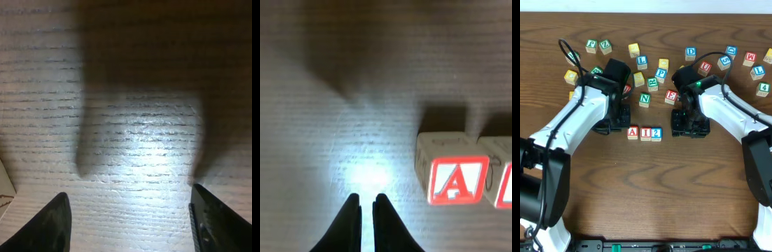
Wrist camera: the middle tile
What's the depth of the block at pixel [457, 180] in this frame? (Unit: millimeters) Its depth is about 119 mm.
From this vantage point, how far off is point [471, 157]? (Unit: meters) It's about 0.115 m away.
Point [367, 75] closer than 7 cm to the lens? No.
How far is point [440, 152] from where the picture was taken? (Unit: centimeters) Roughly 11.8 cm from the viewpoint.
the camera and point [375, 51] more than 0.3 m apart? No.
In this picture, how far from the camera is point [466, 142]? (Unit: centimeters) 12.9 cm, roughly.
